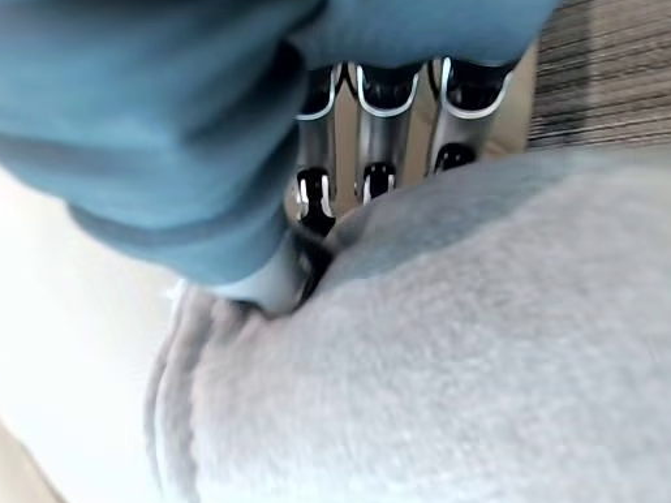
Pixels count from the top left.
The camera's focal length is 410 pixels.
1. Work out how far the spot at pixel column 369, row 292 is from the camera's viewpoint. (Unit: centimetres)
7.2 cm.
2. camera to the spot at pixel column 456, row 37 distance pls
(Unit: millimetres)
69 mm.
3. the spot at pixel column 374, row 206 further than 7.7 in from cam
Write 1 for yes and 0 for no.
0
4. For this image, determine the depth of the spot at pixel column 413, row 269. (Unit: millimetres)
70 mm.
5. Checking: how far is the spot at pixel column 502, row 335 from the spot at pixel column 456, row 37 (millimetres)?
47 mm.
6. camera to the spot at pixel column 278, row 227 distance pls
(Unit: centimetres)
6.6 cm.
